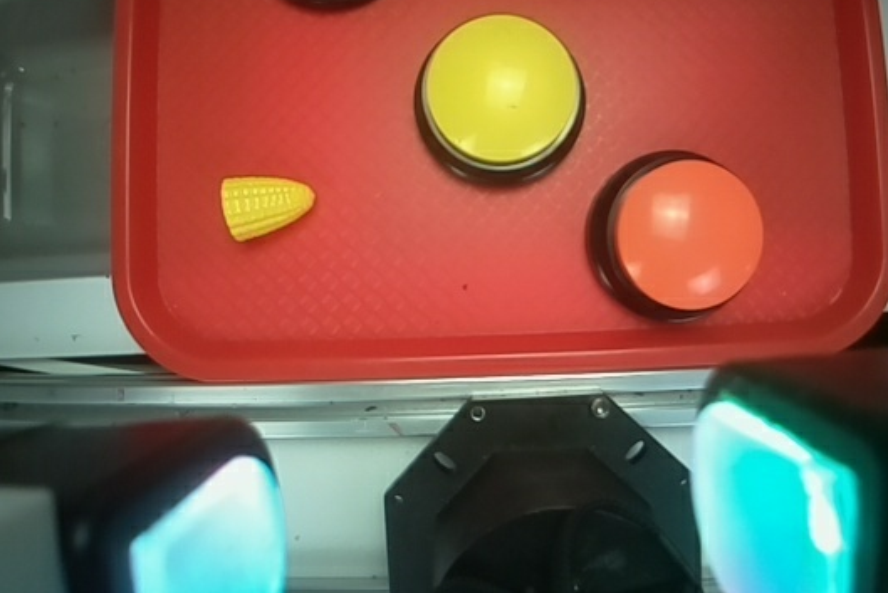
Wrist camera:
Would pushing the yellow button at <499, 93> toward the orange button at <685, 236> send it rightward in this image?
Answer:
yes
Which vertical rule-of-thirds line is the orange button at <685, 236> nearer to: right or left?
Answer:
right
